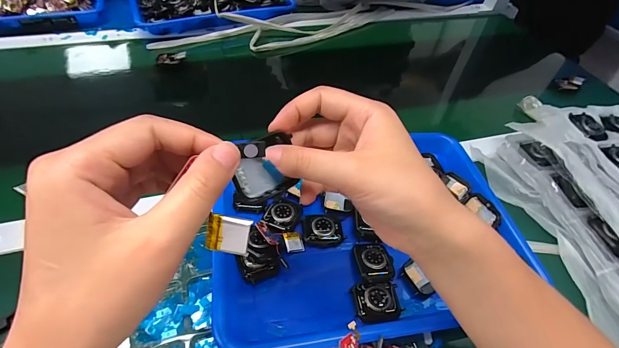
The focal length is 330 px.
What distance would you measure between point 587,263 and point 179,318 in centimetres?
42.3

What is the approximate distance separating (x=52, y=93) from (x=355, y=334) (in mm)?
1853

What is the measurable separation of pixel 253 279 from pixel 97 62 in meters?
2.278

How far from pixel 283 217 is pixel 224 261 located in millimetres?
79

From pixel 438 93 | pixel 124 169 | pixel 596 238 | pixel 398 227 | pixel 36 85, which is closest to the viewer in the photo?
pixel 124 169

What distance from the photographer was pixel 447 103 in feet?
3.158

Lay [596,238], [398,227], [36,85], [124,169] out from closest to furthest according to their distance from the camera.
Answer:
[124,169], [398,227], [596,238], [36,85]

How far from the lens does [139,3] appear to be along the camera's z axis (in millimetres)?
698

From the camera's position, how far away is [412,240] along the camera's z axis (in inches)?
7.82

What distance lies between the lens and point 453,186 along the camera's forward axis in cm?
40.4

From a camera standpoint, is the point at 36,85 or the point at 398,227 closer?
the point at 398,227

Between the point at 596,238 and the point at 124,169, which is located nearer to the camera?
the point at 124,169

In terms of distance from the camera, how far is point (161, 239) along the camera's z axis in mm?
125

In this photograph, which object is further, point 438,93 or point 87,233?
point 438,93

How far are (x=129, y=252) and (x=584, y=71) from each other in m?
1.287

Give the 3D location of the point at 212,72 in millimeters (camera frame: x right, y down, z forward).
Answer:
(-318, -334, 1088)

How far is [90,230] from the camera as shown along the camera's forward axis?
0.122m

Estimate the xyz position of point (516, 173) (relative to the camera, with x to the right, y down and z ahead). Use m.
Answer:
(0.273, 0.000, 0.436)

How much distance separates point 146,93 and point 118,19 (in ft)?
1.155

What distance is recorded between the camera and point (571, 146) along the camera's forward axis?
38.4 cm

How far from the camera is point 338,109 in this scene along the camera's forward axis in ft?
0.685

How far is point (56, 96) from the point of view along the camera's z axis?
61.37 inches

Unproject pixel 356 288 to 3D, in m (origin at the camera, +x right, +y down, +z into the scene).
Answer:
(0.045, 0.108, 0.311)
